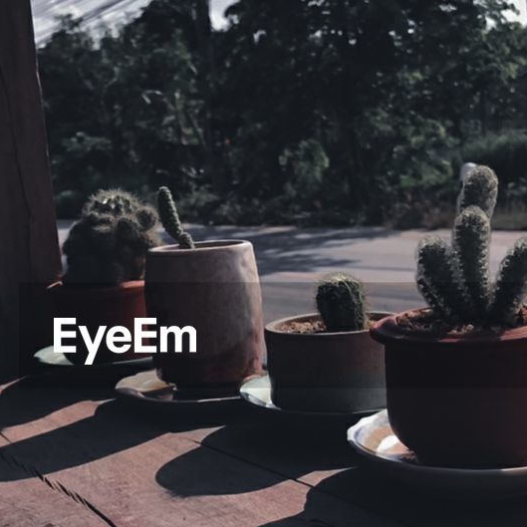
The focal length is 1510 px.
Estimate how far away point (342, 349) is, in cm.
103.6
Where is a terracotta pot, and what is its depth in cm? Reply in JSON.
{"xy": [475, 393], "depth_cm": 85.6}
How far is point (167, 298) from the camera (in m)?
1.174
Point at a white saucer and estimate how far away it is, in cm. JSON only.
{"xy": [481, 481], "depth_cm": 86.0}
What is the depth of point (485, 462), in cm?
87.3
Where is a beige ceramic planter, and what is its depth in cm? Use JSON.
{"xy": [208, 310], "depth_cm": 116.9}
